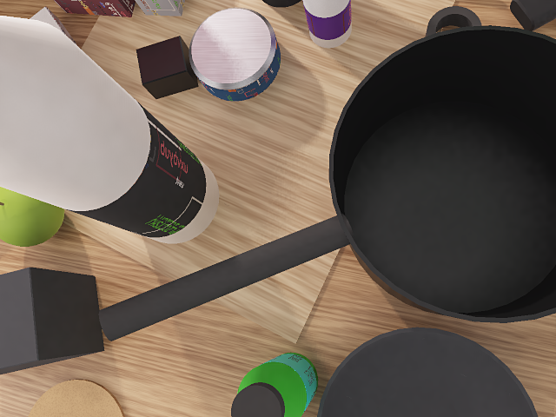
Query: Checking: how far is the block at x=166, y=68 from my camera right now?
Result: 46.6 cm
Query: Please tell me the depth of the bottle at x=277, y=388 as seen from the camera.
Result: 30.3 cm
Query: What's the distance from my viewpoint to the surface at x=407, y=30?
Result: 46.9 cm
Query: Estimate how far from the lens the can at x=235, y=54 is.
Result: 45.6 cm
Query: Any idea how far the can at x=235, y=54 is from the pot at x=425, y=188?
Result: 21.2 cm
Query: Please compute the straight-line distance between the block at x=166, y=68 and the bottle at x=277, y=388.
Result: 31.3 cm
Query: Distance of the surface at x=190, y=142 relative to the surface at x=412, y=95?
Result: 21.4 cm
Query: 30 cm: is the surface at x=412, y=95 farther than that from the camera?
Result: yes
